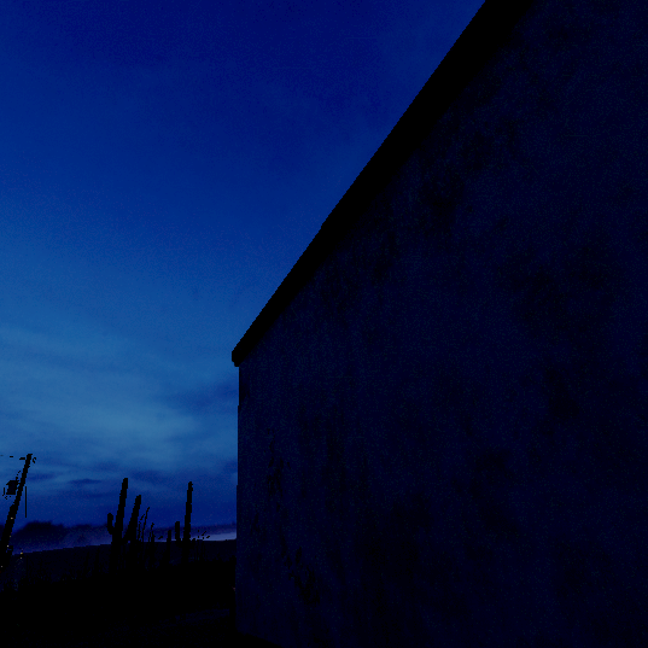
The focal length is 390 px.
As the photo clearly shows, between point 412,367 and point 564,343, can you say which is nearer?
point 564,343

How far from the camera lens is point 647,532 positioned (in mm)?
1279

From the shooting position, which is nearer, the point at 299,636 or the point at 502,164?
the point at 502,164

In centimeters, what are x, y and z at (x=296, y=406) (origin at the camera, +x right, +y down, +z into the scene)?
(-26, 81, 389)

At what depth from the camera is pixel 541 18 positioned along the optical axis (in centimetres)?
194

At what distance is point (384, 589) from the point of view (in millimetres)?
2378

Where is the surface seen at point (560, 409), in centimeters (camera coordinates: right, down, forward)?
(99, 35, 159)

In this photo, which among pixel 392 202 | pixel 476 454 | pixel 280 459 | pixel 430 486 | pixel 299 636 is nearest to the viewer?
pixel 476 454

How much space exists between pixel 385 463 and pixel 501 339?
45.7 inches

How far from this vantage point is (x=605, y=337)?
1472 mm

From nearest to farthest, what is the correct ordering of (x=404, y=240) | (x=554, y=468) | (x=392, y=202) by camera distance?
1. (x=554, y=468)
2. (x=404, y=240)
3. (x=392, y=202)

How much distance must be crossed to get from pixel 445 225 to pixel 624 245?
104cm

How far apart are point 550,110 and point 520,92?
268mm

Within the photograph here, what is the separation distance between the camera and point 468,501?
1.93m

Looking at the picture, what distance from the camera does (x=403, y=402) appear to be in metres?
2.47

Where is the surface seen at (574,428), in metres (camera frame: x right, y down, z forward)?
(1.01, 0.42, 1.53)

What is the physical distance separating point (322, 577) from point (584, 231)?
2938mm

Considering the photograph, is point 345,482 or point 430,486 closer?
point 430,486

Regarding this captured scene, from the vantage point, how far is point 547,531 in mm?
1569

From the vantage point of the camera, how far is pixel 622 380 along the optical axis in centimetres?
140

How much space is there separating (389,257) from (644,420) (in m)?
1.84

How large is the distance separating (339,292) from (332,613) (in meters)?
2.44

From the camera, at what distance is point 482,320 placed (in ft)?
6.59
